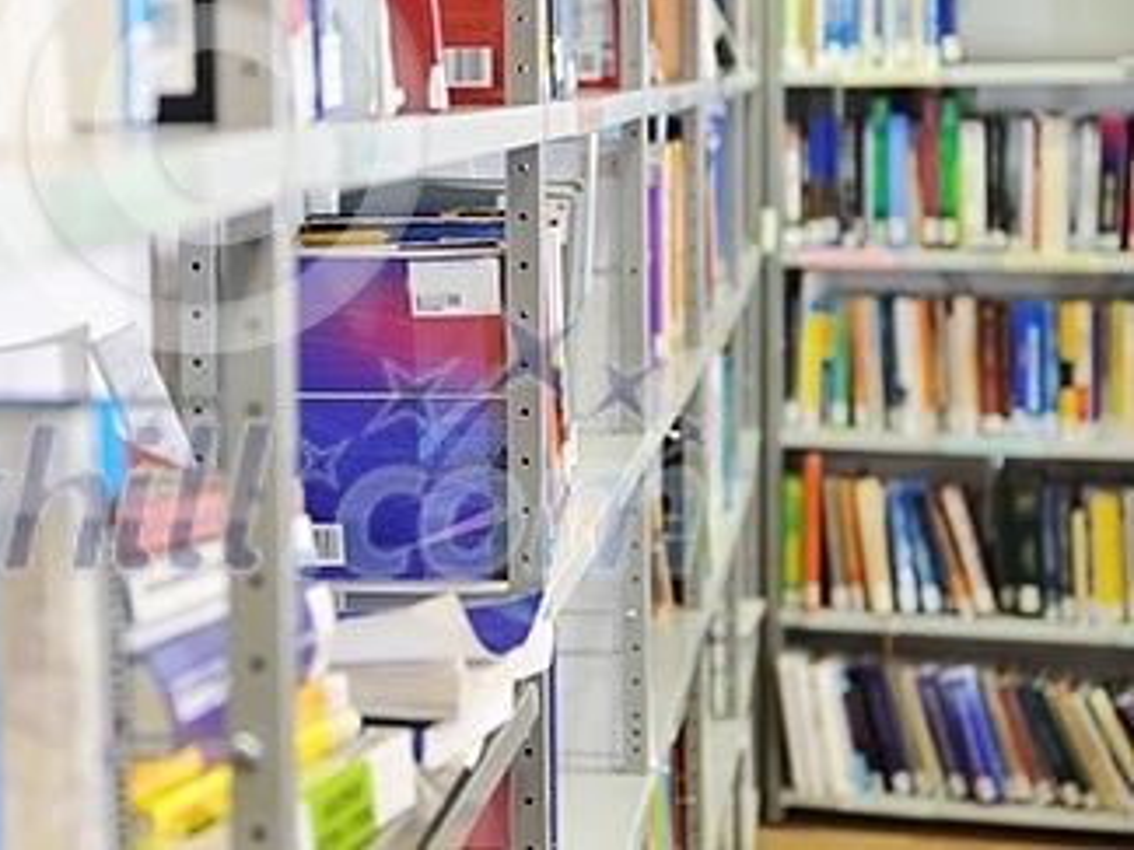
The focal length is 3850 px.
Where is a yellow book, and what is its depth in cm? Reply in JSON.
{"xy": [222, 785], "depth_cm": 267.8}
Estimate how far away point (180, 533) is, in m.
2.66
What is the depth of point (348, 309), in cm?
339.8
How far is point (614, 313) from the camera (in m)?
4.13
